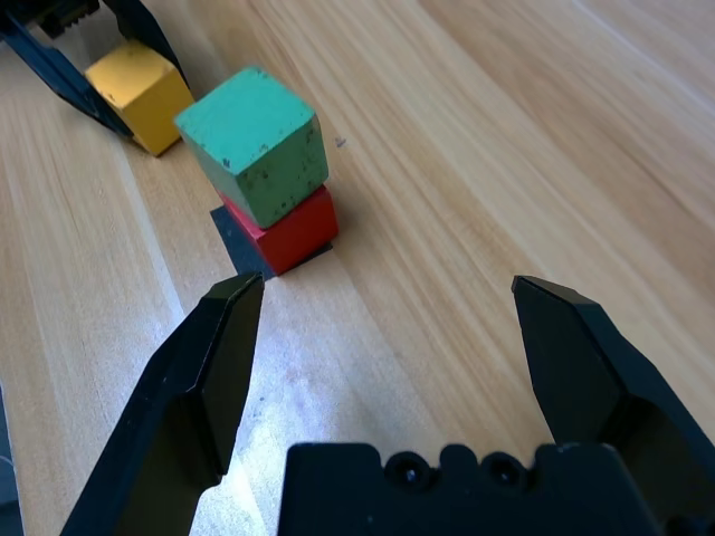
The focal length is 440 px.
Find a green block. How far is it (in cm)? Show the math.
Location: (254, 139)
Endpoints: (220, 86), (301, 201)
Apparent span = sqrt((301 - 220)^2 + (201 - 86)^2) = 141 px
Actual span ≈ 5.7 cm
Depth = focal length * actual span / apparent span = 440 * 5.7 / 141 = 17.8 cm
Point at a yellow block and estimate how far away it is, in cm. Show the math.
Location: (135, 78)
Endpoints: (119, 115), (177, 69)
Apparent span = sqrt((177 - 119)^2 + (115 - 69)^2) = 74 px
Actual span ≈ 4.0 cm
Depth = focal length * actual span / apparent span = 440 * 4.0 / 74 = 23.8 cm
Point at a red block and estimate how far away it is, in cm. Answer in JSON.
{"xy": [308, 226], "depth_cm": 20.8}
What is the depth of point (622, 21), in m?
0.28
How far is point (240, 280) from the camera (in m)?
0.12
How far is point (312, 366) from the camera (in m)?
0.20
